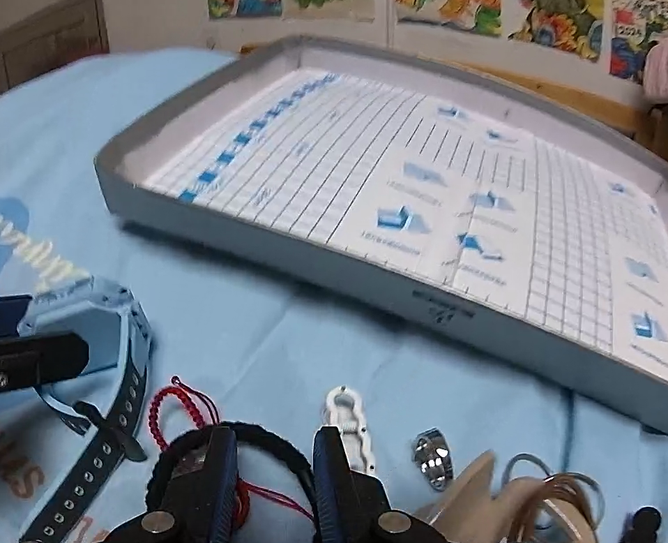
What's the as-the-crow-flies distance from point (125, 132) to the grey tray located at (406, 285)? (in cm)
~17.9 centimetres
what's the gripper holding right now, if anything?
it doesn't look like it's gripping anything, though its fingers are right by a black braided band.
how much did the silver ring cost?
can't tell from a photo
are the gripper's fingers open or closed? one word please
open
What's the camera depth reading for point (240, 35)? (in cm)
It's about 111.0 centimetres away.
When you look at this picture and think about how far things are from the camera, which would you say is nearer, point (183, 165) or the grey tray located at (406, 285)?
That's the grey tray located at (406, 285).
